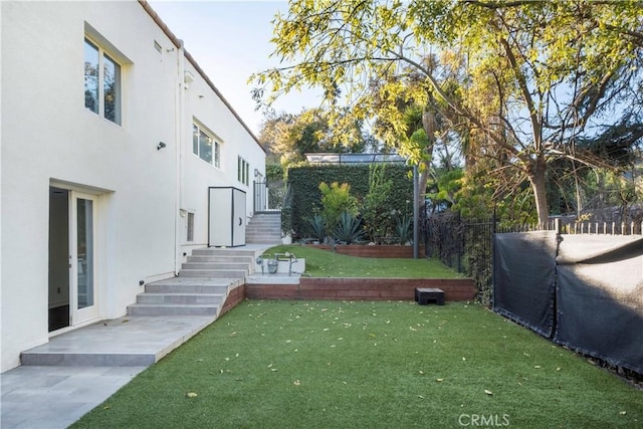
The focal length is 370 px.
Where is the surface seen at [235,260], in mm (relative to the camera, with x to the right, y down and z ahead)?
(-2081, 1119, 8914)

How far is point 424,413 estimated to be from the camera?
120 inches

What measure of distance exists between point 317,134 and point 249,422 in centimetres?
465

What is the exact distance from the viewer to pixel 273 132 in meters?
34.0

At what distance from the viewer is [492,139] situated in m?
6.78

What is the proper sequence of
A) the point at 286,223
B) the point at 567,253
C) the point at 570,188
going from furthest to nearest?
the point at 286,223 → the point at 570,188 → the point at 567,253

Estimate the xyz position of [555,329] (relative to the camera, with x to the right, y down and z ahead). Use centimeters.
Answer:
(317, 155, 499)

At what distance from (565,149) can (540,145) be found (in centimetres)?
46

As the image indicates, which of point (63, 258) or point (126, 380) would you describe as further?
point (63, 258)

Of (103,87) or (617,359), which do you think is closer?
(617,359)

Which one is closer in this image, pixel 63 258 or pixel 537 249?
pixel 537 249

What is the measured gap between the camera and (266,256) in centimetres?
988

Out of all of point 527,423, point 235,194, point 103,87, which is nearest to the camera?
point 527,423

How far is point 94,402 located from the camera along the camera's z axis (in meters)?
3.30

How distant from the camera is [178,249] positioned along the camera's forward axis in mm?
8422

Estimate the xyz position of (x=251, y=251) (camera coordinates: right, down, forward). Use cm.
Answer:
(-177, 94, 933)

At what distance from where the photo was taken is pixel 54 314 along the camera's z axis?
5.91 m

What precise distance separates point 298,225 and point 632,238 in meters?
11.6

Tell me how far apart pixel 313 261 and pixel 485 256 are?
4391mm

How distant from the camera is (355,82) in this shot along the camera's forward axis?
5.99m

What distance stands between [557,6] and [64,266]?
349 inches

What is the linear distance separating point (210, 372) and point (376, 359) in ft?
6.20

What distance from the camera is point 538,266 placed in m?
5.48
